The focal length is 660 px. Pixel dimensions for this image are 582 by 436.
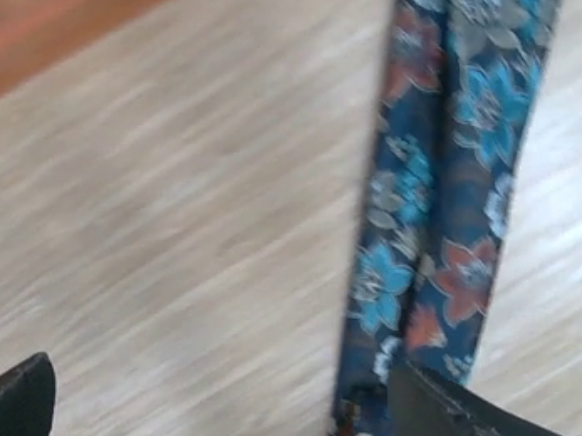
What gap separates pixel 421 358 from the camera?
0.28m

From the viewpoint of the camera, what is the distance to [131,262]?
28.6 centimetres

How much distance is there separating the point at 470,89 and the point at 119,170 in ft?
0.48

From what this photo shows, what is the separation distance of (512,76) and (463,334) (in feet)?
0.34

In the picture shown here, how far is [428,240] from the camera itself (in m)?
0.28

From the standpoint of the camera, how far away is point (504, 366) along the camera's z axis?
29.0cm

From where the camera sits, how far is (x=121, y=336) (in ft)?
0.94

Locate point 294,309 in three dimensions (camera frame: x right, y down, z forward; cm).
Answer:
(0.1, 4.0, 28.8)

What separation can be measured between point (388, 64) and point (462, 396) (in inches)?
7.52

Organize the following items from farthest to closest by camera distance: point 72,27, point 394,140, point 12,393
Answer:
1. point 394,140
2. point 72,27
3. point 12,393

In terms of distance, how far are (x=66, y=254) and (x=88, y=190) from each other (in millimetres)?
30

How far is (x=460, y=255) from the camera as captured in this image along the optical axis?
0.886ft

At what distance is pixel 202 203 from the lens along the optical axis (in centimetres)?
28.5

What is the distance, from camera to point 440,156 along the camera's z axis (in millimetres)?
273

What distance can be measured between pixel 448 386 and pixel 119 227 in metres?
0.20

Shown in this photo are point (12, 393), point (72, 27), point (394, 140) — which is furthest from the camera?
point (394, 140)

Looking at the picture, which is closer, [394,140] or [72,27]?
[72,27]

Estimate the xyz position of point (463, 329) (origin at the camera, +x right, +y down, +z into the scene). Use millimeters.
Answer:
(71, 46, 273)

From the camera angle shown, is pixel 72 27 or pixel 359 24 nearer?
pixel 72 27

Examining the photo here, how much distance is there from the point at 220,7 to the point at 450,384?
206 mm

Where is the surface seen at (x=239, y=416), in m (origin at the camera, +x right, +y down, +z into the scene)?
(-0.024, 0.090, 0.290)

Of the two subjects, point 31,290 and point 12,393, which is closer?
point 12,393

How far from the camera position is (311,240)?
0.939 feet
